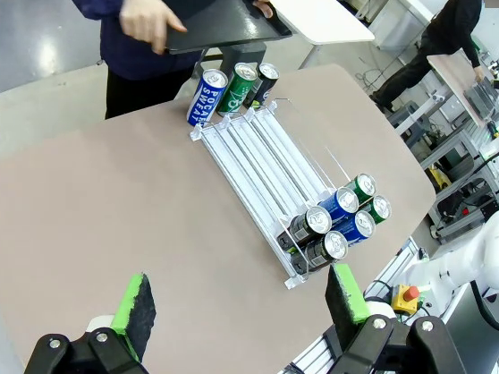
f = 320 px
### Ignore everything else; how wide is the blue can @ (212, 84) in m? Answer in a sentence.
It's about 0.049 m across.

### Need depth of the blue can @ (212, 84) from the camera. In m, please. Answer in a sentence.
It's 0.603 m away.

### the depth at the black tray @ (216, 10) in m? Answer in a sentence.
It's about 0.752 m away.

